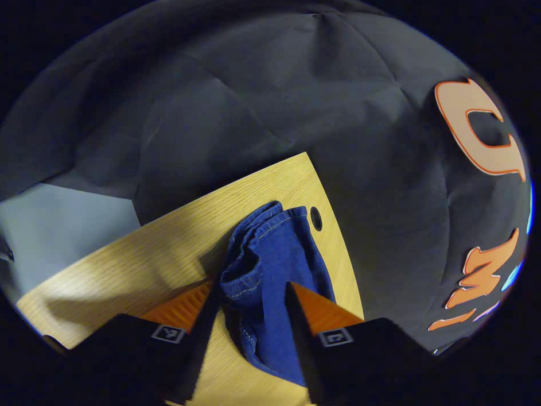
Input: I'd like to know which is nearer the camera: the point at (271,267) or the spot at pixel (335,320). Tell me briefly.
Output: The spot at pixel (335,320) is closer to the camera.
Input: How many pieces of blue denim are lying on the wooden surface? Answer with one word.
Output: One
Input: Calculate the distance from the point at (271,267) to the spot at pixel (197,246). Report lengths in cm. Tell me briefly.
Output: Just about 8.5 centimeters.
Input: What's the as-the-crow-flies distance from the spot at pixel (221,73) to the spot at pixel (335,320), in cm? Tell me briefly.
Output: Best guess: 43.5 centimeters.
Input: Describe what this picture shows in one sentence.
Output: A gripper with two dark fingers and orange parts is over a folded piece of blue denim on a light wooden surface, with a black covering and orange-edged letters behind it.
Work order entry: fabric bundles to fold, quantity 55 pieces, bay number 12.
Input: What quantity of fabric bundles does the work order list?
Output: The work order lists 55 pieces.
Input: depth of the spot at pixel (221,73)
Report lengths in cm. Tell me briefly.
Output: It's roughly 27.4 centimeters from the lens.
